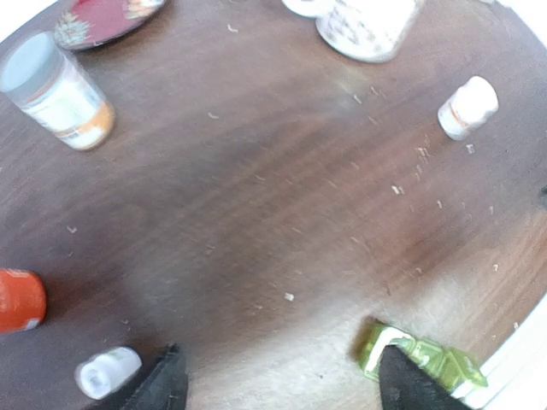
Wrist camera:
Prompt: If I push the white bottle cap seen at [99, 376] from its right side, will it move toward the centre or away from the centre of the photo?
Response: Away from the centre

Prompt: Spin the picture a full turn in its own plane. Which side of the white bottle cap seen at [99, 376] is the small white-capped bottle seen at [473, 102] on then, left or right?
Response: Right

Prompt: From the camera's view, does the small white-capped bottle seen at [473, 102] add to the count of things on the gripper's right side?
Response: Yes

Prompt: Suppose the gripper picks items starting from the bottom of the frame and working up. Which of the small white-capped bottle seen at [473, 102] or the white bottle cap seen at [99, 376] does it pick second?
Response: The small white-capped bottle

Prompt: Were the photo printed and hung upside down on a wall, which of the small white-capped bottle seen at [473, 102] or the white bottle cap seen at [99, 376] would be seen nearer the ceiling?
Response: The white bottle cap

